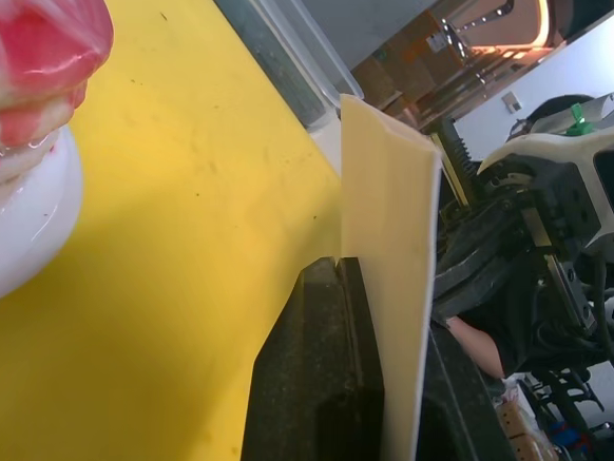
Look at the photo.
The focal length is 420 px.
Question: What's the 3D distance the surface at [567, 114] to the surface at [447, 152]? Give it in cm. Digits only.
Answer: 6.7

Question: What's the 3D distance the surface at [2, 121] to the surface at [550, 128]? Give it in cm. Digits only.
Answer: 21.3

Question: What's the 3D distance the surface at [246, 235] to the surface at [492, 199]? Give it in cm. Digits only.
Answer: 12.3

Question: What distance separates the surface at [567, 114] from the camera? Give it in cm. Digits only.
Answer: 19.9

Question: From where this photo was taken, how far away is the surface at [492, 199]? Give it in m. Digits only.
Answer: 0.181

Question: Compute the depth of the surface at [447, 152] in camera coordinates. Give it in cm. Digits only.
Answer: 18.7

